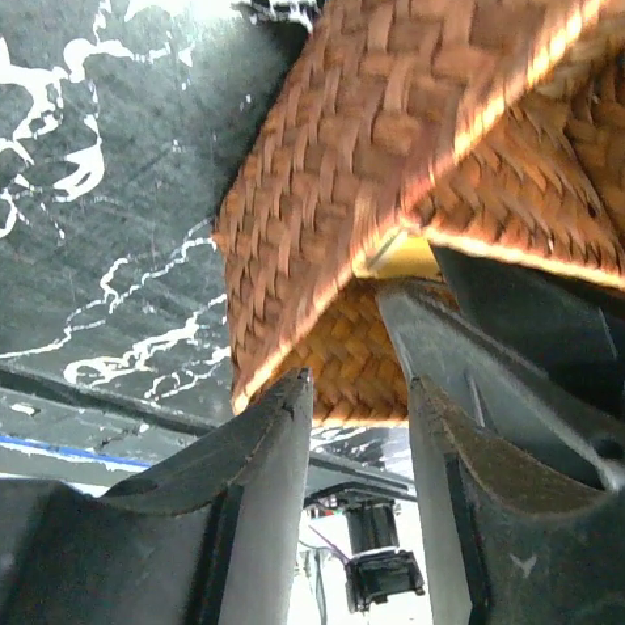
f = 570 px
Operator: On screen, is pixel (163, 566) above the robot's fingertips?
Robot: No.
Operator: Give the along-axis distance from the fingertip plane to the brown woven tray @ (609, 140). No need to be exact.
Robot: It's 3 inches.
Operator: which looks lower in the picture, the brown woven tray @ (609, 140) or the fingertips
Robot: The fingertips are lower in the picture.
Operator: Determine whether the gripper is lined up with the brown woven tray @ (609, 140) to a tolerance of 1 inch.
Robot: No
